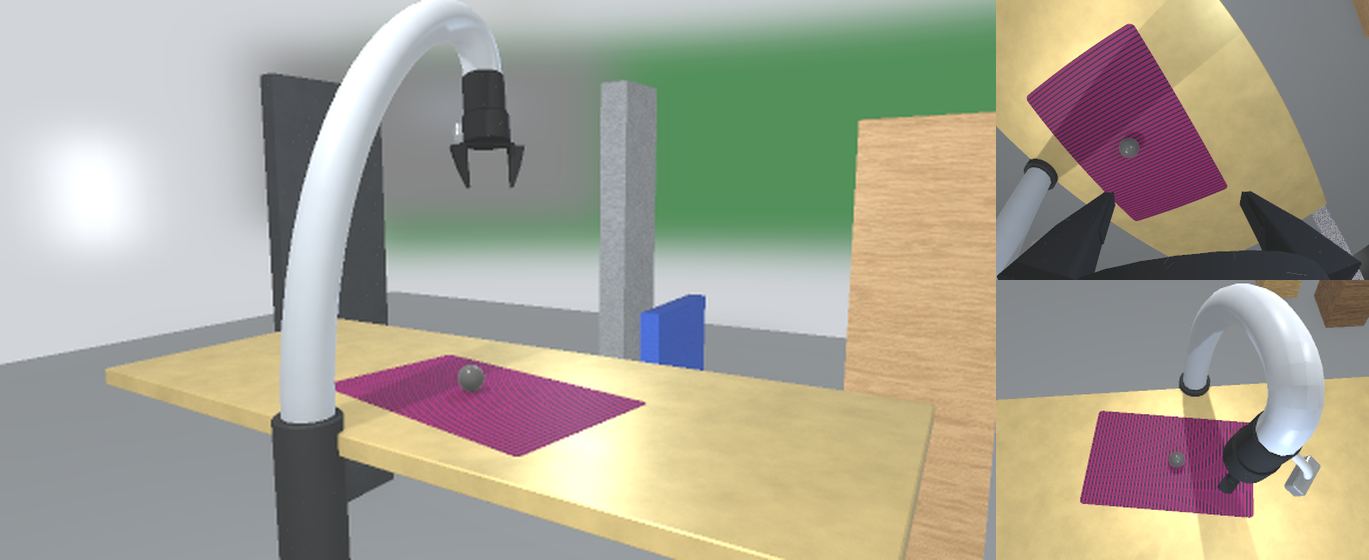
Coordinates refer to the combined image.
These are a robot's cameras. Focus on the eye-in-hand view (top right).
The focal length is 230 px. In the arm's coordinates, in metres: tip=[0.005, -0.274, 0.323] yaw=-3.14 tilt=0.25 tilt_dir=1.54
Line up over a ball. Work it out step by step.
Ball: pixel (1128, 148)
Where the gripper would land: (1169, 61)
Gap right in the picture ≈ -0.074 m
Gap up in the picture ≈ -0.156 m
Picture right, in the arm's axes = (cos(yaw), sin(yaw)) = (cos(-3.14), sin(-3.14)) = (-1.000, -0.002)
Picture up, in the arm's axes = (-sin(yaw), cos(yaw)) = (0.002, -1.000)
Move = gap right * picture right + gap up * picture up = -0.074 * (-1.000, -0.002) + (-0.156) * (0.002, -1.000) = (0.074, 0.156) m
Target = tip + move = (0.005, -0.274) + (0.074, 0.156) = (0.079, -0.118) m
Distance to move = sqrt(0.074^2 + 0.156^2) = 0.173 m
Lined up to begin with (within 0.02 m)? 0.173 >= 0.02, so no
